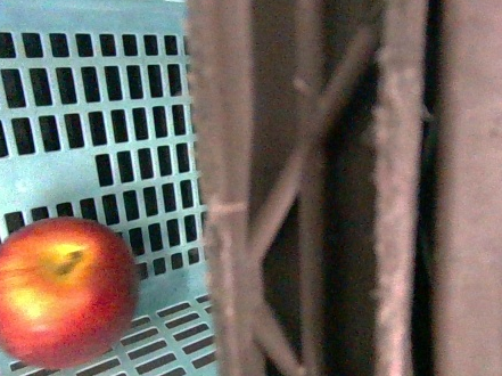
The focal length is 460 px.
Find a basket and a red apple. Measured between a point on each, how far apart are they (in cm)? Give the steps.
Basket: at (81, 64), depth ~ 26.7 cm
Red apple: at (60, 289), depth ~ 23.4 cm
Difference in the image plane ~ 12.8 cm
Depth difference = 26.7 - 23.4 = 3.3 cm
Total distance = sqrt(difference in the image plane**2 + depth difference**2) = sqrt(12.8**2 + 3.3**2) = 13.2 cm
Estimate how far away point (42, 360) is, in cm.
23.6
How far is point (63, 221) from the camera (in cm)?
25.3
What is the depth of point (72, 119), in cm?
27.3
